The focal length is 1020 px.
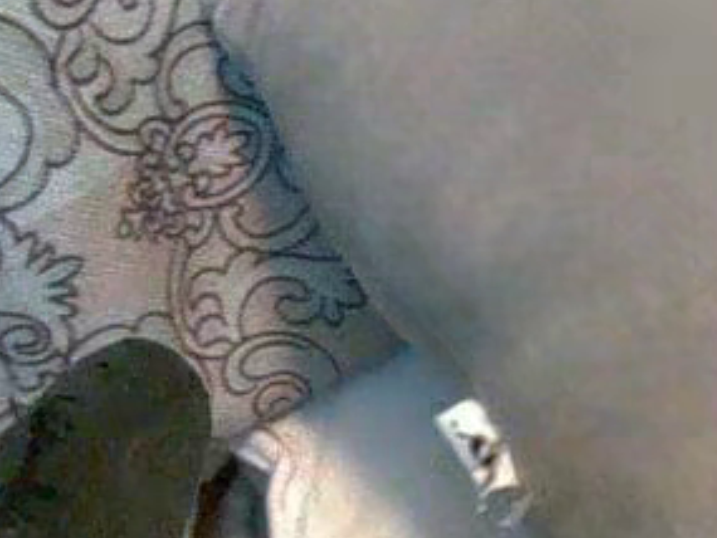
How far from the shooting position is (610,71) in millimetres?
254

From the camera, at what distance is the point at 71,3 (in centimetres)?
30.4

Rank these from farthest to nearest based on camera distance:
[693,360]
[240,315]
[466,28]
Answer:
[240,315] → [466,28] → [693,360]

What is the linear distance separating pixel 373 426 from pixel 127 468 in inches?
11.11

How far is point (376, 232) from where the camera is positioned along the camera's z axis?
27.2 centimetres

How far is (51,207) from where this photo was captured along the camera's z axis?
310 millimetres

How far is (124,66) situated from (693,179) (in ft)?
0.564

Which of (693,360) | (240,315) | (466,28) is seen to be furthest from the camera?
(240,315)

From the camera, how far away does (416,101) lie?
0.880 feet

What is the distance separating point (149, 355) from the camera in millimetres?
101

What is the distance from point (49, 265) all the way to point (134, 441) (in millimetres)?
239

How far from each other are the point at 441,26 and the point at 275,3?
5.9cm

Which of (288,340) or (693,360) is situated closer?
(693,360)

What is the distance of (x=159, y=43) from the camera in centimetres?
32.1

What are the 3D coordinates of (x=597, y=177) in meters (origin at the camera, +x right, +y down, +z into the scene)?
(0.057, -0.022, 0.241)

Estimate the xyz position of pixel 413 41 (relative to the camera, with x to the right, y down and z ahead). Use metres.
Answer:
(0.015, -0.061, 0.279)

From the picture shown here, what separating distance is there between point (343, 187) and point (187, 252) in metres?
0.077

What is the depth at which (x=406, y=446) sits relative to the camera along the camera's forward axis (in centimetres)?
35.6

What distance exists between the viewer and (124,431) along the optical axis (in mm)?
86

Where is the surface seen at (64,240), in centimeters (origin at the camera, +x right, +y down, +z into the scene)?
(-8.6, -0.8, 31.4)

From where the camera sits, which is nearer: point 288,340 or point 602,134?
point 602,134

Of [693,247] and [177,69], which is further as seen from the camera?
[177,69]
